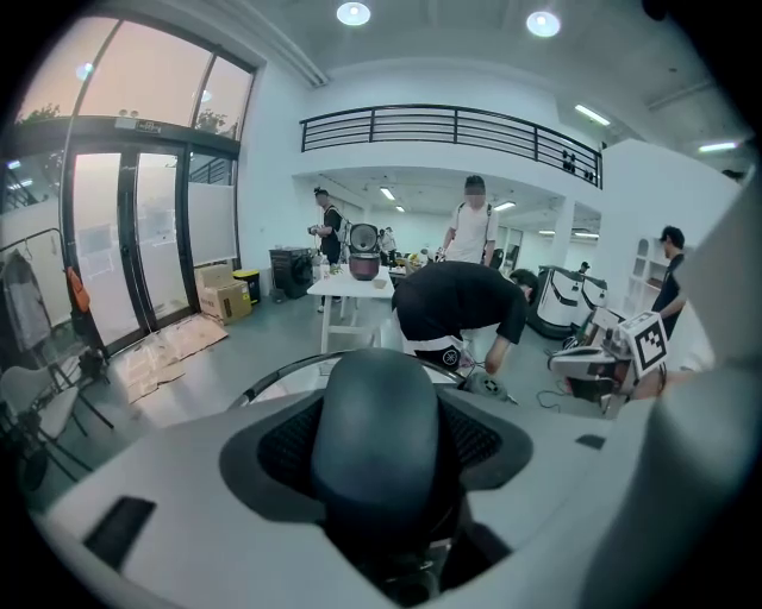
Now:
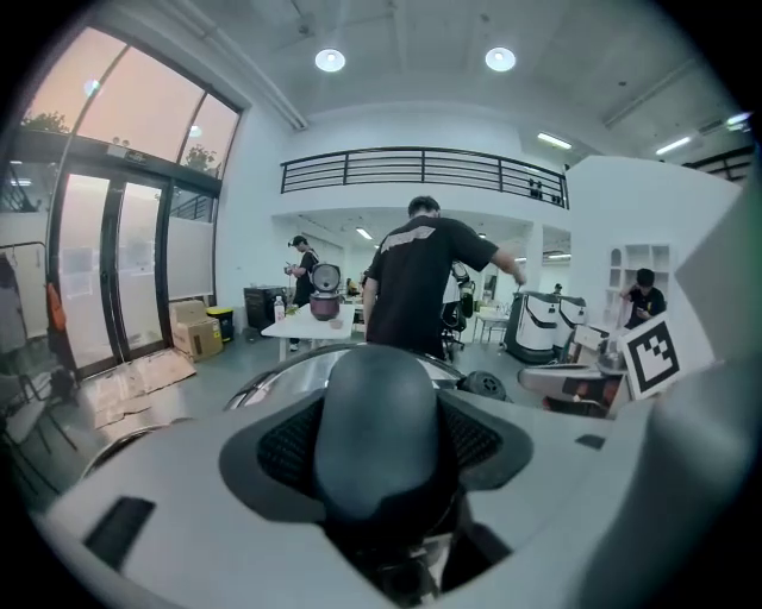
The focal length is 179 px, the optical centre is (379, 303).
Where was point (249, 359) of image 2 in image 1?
[277, 321]
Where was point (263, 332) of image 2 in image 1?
[308, 291]
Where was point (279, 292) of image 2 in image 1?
[304, 253]
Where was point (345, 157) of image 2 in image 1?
[371, 113]
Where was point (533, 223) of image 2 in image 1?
[566, 197]
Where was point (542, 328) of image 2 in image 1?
[563, 305]
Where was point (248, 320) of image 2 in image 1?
[274, 282]
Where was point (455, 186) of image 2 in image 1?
[488, 149]
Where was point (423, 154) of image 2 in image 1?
[455, 113]
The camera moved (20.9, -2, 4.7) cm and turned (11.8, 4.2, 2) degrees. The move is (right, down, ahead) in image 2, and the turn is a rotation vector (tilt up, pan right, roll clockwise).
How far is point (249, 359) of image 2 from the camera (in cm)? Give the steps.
Same point in image 1: (277, 321)
Lens distortion: too large to triangulate
Depth by eye ≈ 196.3 cm
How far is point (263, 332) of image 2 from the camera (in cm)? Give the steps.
Same point in image 1: (308, 291)
Lens distortion: too large to triangulate
Depth by eye ≈ 104.4 cm
